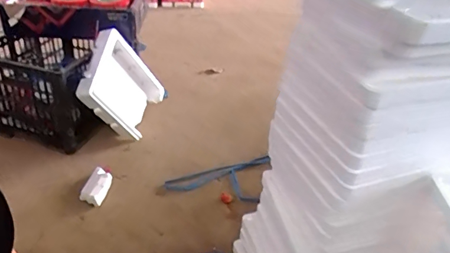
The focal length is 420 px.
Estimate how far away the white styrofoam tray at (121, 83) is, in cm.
148.6
